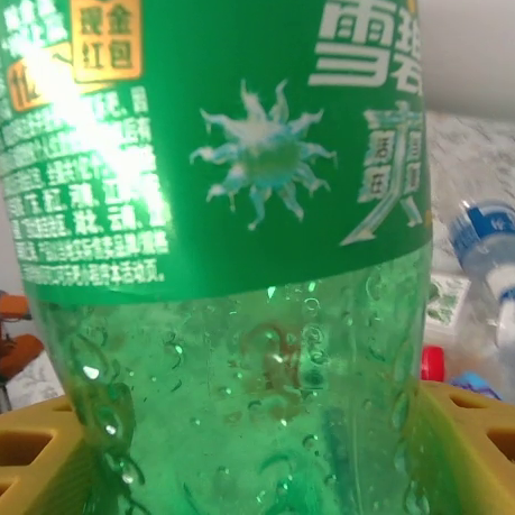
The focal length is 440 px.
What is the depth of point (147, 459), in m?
0.061
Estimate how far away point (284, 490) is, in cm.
6.1
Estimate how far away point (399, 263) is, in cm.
6.5
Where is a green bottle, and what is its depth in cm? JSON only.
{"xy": [209, 139], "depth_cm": 5.2}
